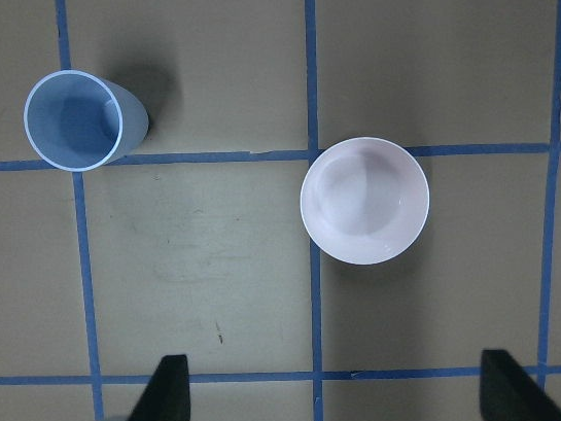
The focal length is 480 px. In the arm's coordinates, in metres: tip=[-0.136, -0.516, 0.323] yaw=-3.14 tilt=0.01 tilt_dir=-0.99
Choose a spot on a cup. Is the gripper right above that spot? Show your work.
Cup: pixel (83, 121)
Where the gripper would land: (311, 217)
Offset right in the image ≈ -0.214 m
Offset up in the image ≈ 0.096 m
Image right, in the arm's axes = (cos(yaw), sin(yaw)) = (cos(-3.14), sin(-3.14)) = (-1.000, -0.002)
Image up, in the arm's axes = (-sin(yaw), cos(yaw)) = (0.002, -1.000)
Move = offset right × image right + offset up × image up = -0.214 × (-1.000, -0.002) + 0.096 × (0.002, -1.000) = (0.214, -0.096) m
New position = tip + move = (-0.136, -0.516) + (0.214, -0.096) = (0.078, -0.612) m
Distance to move = √(0.214² + (-0.096)²) = 0.235 m
Lined up (within 0.02 m)? 0.235 ≥ 0.02, so no
